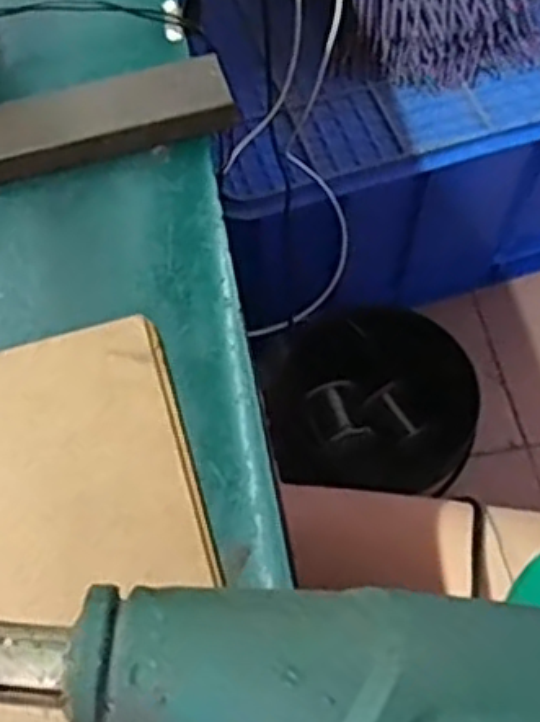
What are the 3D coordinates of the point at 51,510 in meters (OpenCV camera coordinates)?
(-0.072, 0.049, 0.301)

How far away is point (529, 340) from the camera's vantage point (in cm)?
119.3

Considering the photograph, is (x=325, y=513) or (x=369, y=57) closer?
(x=325, y=513)

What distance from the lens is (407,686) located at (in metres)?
0.147

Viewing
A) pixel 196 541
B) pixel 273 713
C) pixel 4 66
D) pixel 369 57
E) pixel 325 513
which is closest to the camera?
pixel 273 713

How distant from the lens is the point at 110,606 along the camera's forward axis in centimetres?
15.6

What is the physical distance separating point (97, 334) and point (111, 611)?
0.182 m

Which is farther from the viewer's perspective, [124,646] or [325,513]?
[325,513]

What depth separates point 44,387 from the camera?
318 millimetres

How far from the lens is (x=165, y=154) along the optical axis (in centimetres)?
36.8

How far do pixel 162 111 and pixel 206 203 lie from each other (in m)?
0.042

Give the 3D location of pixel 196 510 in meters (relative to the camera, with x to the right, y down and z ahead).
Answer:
(-0.024, 0.048, 0.302)

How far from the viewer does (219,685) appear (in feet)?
0.486

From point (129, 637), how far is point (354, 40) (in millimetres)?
914

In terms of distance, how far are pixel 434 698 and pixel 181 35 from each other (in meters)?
0.322

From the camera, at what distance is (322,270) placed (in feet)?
3.131

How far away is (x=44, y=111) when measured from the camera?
0.360 metres

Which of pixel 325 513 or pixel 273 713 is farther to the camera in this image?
pixel 325 513

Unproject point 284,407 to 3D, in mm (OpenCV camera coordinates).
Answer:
(15, 51, 1053)

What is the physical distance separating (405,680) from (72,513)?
17.5 centimetres

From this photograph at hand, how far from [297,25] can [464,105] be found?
31.8 cm

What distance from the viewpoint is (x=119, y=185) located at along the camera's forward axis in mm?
363

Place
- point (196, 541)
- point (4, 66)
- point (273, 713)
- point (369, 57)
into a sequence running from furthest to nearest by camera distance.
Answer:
point (369, 57) → point (4, 66) → point (196, 541) → point (273, 713)
